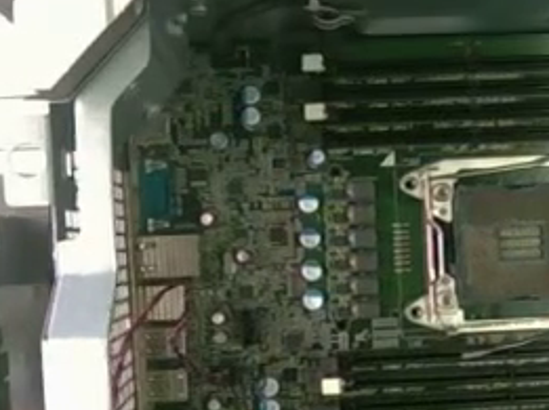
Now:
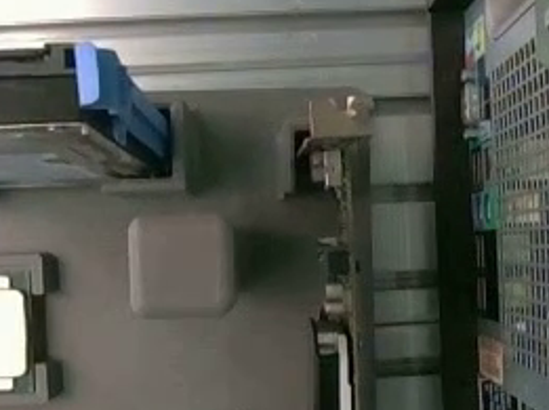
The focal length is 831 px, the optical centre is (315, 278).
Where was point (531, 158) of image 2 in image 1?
hidden
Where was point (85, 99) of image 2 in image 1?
out of view
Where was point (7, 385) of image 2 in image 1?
out of view
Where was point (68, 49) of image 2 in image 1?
out of view
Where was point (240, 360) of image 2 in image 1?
out of view
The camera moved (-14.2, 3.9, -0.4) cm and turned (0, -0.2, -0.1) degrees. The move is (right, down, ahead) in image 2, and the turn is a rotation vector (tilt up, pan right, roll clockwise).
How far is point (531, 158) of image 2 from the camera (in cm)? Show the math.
Match in image 1: hidden, so can't triangulate
Depth ≈ 27.8 cm
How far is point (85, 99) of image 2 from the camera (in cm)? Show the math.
Match in image 1: out of view, so can't triangulate
Depth ≈ 21.2 cm
